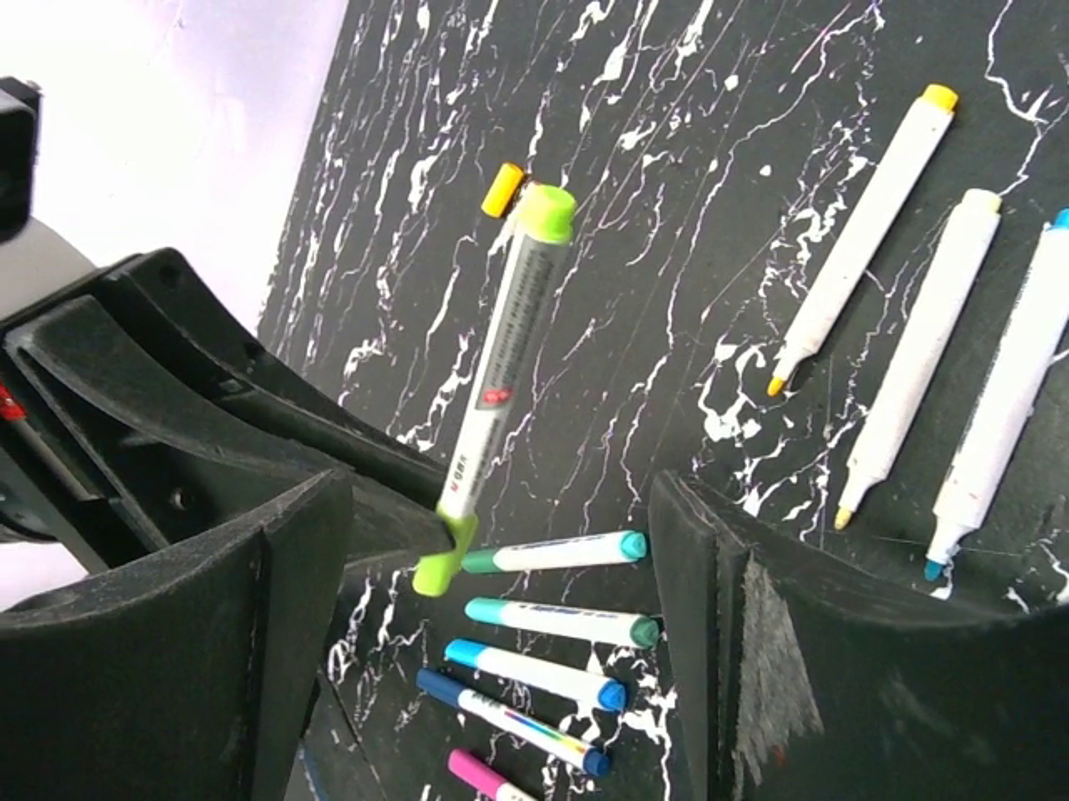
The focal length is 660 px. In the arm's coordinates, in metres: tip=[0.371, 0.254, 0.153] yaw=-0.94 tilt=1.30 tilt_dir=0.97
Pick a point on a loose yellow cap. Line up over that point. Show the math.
Loose yellow cap: pixel (498, 187)
Spot straight below the gripper: (791, 514)
Offset right in the picture ≈ -0.148 m
Offset up in the picture ≈ 0.197 m
Picture right, in the arm's axes = (cos(yaw), sin(yaw)) = (cos(-0.94), sin(-0.94)) = (0.590, -0.808)
Picture up, in the arm's axes = (-sin(yaw), cos(yaw)) = (0.808, 0.590)
Move = offset right × picture right + offset up × picture up = -0.148 × (0.590, -0.808) + 0.197 × (0.808, 0.590) = (0.072, 0.236) m
Target = tip + move = (0.371, 0.254) + (0.072, 0.236) = (0.443, 0.490) m
Length of the move = √(0.072² + 0.236²) = 0.247 m
Lined up to begin with (within 0.02 m)? 0.247 ≥ 0.02, so no
